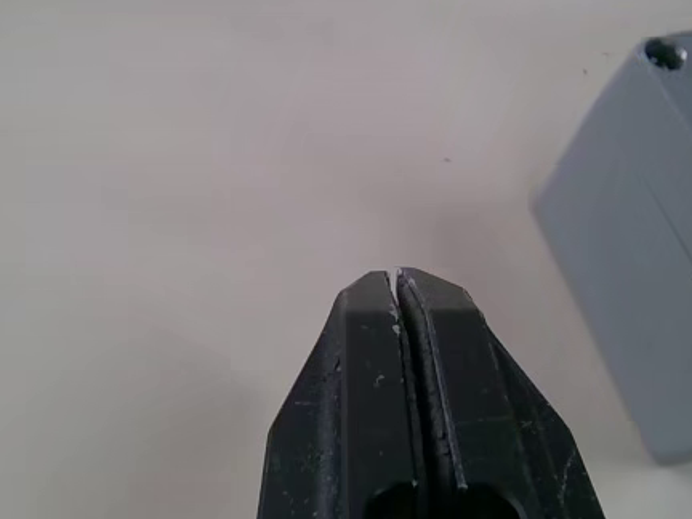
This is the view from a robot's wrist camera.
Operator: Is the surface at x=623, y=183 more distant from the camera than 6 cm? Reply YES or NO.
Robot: YES
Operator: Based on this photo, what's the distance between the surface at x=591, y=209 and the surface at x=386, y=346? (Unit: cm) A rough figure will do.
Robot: About 9 cm.
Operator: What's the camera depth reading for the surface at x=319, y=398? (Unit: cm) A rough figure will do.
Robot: Maybe 7 cm.
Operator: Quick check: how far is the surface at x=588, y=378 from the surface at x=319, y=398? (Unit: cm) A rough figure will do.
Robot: Somewhere around 9 cm.
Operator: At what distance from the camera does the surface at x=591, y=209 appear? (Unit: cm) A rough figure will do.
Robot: 14 cm, roughly.
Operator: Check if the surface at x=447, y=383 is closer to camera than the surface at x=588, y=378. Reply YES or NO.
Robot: YES
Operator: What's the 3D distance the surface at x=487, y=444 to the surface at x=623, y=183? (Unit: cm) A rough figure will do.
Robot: My estimate is 9 cm.
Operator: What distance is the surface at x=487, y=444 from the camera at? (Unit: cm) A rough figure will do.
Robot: About 6 cm from the camera.
